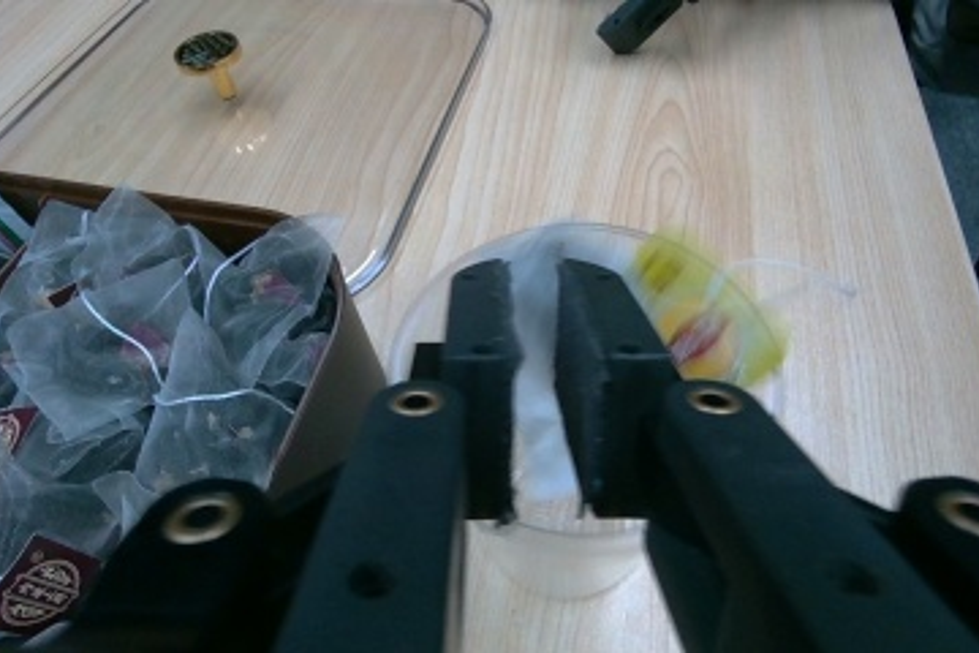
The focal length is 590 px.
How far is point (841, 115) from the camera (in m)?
0.284
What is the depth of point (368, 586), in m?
0.053
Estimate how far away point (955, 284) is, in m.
0.226
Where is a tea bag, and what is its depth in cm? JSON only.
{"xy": [93, 346], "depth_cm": 15.6}
